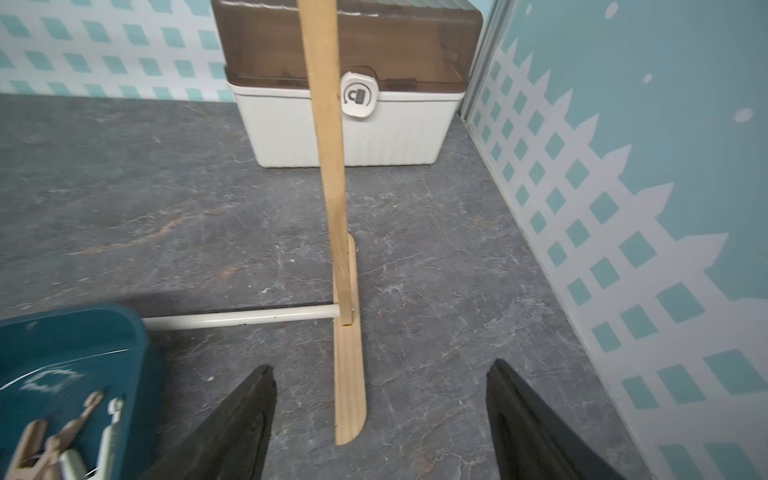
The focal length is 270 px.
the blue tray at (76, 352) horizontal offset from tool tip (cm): 29 left
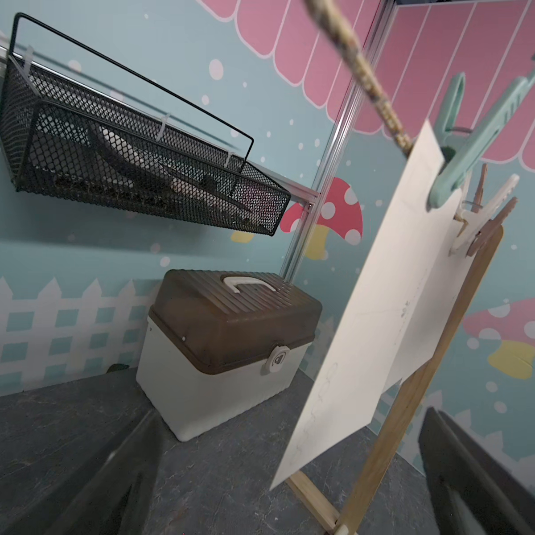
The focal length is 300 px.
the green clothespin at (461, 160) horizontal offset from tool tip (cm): 7 right
